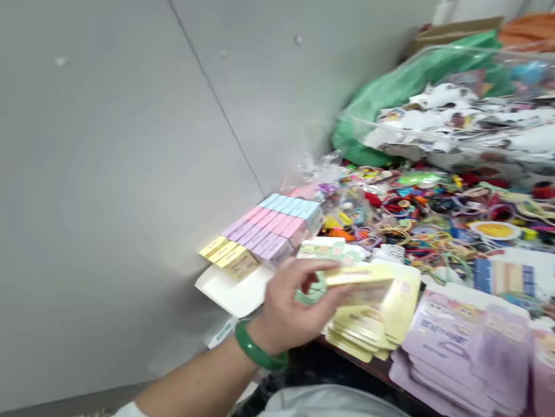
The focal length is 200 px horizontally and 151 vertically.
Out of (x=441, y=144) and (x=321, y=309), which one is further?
(x=441, y=144)

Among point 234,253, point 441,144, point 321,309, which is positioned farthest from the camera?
point 441,144

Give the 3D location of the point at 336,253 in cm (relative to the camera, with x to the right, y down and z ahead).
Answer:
(11.2, 11.5, 39.4)

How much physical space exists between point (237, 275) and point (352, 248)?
0.780ft

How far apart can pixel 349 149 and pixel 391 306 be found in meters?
0.54

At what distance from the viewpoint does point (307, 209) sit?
445mm

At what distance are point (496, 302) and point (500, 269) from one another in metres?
0.07

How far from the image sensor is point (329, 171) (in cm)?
58.3

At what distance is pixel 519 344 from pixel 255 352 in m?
0.31

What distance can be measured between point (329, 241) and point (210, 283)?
27.0 cm

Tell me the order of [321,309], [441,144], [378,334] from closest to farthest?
1. [321,309]
2. [378,334]
3. [441,144]

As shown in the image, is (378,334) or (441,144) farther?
(441,144)

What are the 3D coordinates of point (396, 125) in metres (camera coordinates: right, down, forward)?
(0.290, -0.271, 0.526)

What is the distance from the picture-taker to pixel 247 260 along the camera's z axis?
0.42 metres

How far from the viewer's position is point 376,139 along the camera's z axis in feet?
1.76

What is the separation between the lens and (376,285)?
0.21 meters

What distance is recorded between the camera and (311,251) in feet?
1.37

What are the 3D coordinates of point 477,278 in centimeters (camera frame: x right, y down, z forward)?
(31.0, 14.6, 33.4)

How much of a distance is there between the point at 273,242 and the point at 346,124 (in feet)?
1.70

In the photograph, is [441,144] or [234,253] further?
[441,144]

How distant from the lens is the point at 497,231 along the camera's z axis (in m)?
0.38

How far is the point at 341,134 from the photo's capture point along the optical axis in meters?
0.64

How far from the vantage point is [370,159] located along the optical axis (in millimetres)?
607
